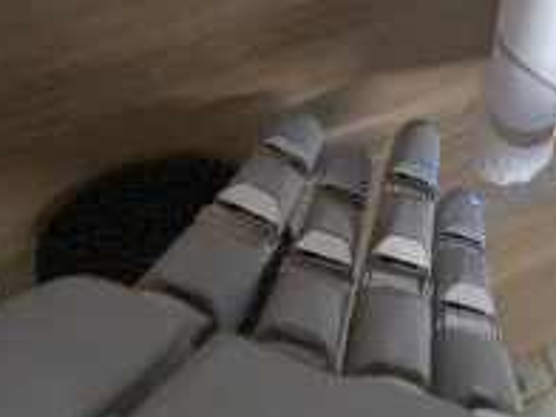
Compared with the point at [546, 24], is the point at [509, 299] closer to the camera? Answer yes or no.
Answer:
No
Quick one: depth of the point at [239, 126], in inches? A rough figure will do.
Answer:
8 inches
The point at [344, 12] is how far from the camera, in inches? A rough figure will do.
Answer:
8 inches
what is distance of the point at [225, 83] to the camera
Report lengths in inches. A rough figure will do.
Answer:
8 inches
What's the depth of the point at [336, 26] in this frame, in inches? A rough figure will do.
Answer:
8 inches
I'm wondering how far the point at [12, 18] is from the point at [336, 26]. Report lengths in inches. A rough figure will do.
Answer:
3 inches
